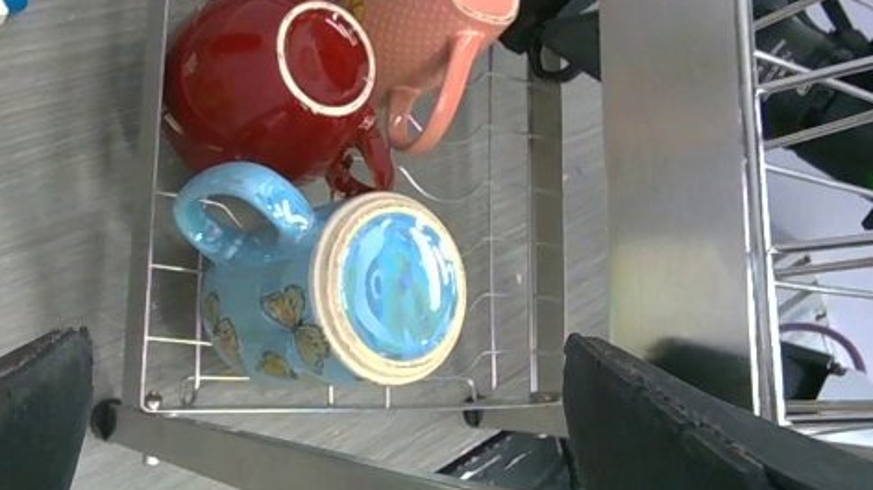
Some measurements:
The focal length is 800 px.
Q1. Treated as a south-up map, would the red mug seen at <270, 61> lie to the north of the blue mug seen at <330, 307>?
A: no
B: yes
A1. A: no

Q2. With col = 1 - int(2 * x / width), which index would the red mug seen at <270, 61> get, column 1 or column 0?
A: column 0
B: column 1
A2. B: column 1

